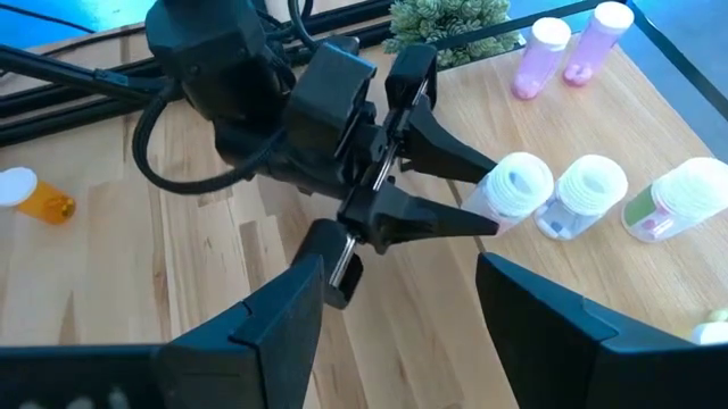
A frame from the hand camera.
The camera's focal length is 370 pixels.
1. If the gripper pushed the white-capped medicine bottle at <514, 189> sideways away from itself, which way would the white-capped medicine bottle at <514, 189> slide, left or right, from the camera's view? Answer in JSON.
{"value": "right"}
2. If pixels are streamed from the bottom row upward, does the pink bottle at <612, 17> arrive after the white-capped medicine bottle at <514, 189>? Answer in JSON.
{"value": "yes"}
3. Tapping the pink bottle at <612, 17> on its left edge sends it which way, away from the centre or toward the centre of the image? Answer in JSON.
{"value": "away from the centre"}
